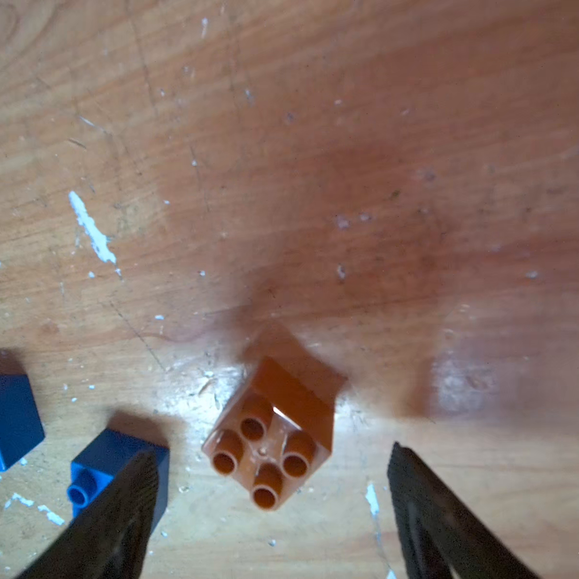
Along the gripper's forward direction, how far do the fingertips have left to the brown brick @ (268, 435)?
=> 7 mm
